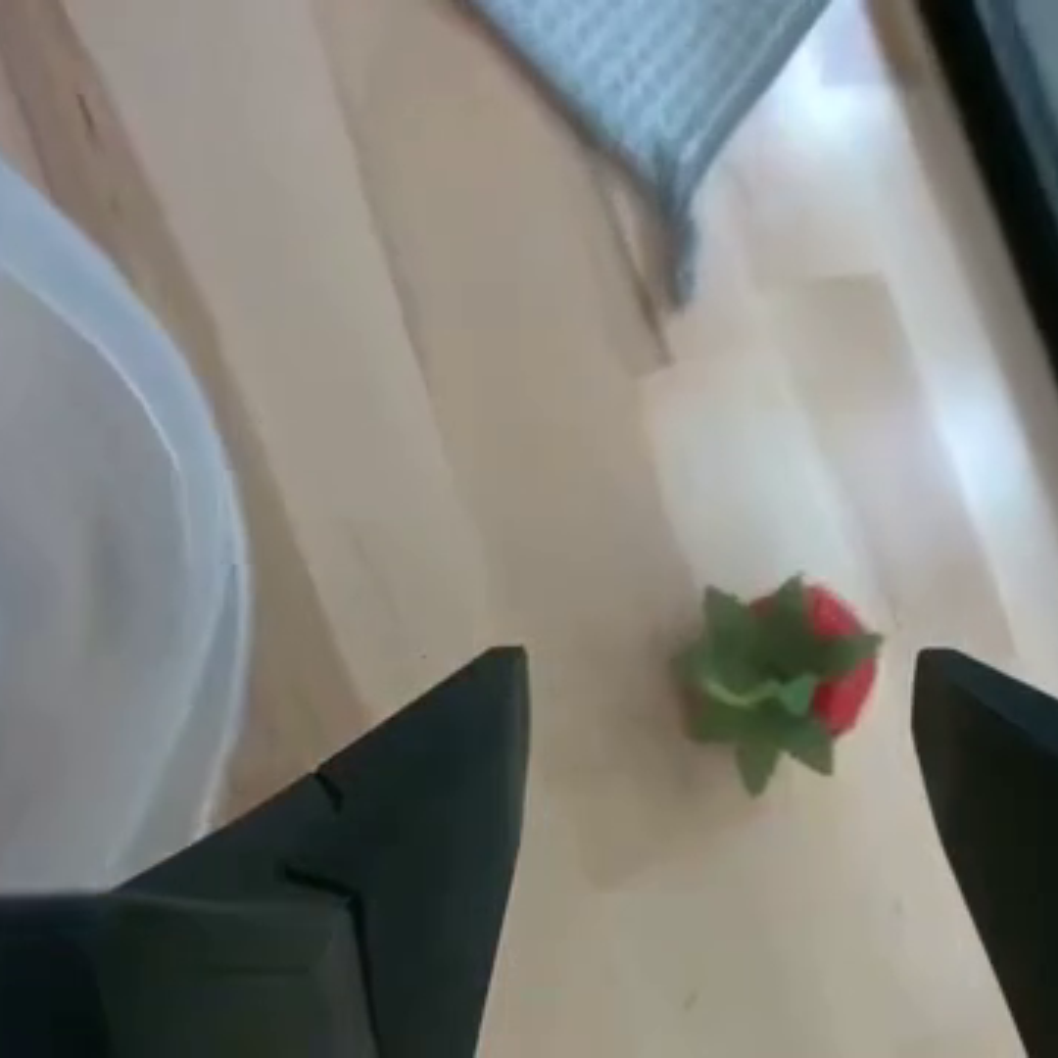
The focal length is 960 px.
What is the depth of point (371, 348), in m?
0.182
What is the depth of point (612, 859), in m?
0.184
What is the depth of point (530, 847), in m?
0.177
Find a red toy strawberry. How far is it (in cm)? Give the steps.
Pixel: (783, 659)
Edge pixels: (740, 773), (808, 585)
Size in pixels = √((808 − 740)² + (773 − 585)²) = 200 px
True size ≈ 4.3 cm
Distance from the camera = focal length × true size / size in pixels = 960 × 4.3 / 200 = 20.6 cm
